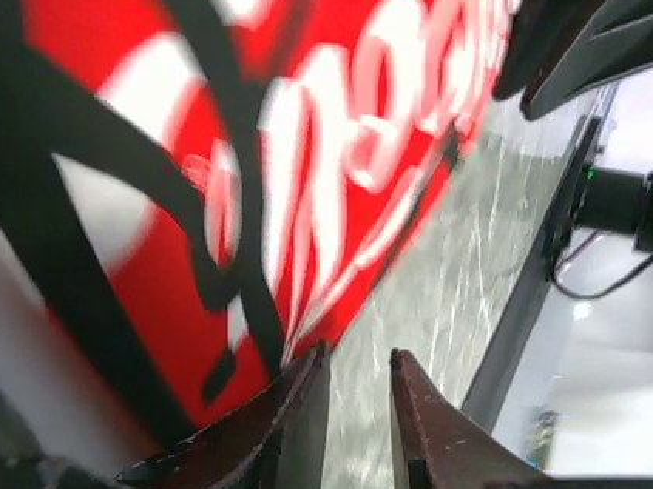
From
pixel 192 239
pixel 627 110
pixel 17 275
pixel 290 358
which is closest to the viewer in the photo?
pixel 17 275

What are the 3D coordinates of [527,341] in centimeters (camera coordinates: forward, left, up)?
(54.2, -18.6, -9.0)

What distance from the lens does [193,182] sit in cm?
11.4

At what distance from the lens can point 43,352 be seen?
10.4 cm

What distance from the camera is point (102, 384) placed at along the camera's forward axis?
11.6 cm

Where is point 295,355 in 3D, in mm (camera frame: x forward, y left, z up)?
(162, 8, -30)

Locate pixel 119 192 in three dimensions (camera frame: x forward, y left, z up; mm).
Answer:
(102, 33, 8)

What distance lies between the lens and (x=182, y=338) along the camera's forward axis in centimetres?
12.4

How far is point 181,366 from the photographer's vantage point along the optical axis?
0.416ft

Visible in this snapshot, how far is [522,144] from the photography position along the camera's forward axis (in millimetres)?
372

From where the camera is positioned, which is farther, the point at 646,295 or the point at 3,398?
the point at 646,295

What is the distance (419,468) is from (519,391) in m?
0.564

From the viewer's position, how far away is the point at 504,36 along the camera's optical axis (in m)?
0.226

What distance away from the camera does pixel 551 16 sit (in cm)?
23.9

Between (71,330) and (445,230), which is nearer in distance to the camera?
(71,330)

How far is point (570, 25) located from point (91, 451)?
20.8 centimetres

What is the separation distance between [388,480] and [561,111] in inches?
12.64

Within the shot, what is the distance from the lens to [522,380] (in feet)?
1.967

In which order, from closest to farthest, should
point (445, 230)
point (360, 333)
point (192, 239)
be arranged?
1. point (192, 239)
2. point (360, 333)
3. point (445, 230)

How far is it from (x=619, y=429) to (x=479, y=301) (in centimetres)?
109.1

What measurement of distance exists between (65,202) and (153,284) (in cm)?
2.4

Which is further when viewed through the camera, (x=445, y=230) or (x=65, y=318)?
(x=445, y=230)

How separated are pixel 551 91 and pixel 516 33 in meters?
0.028
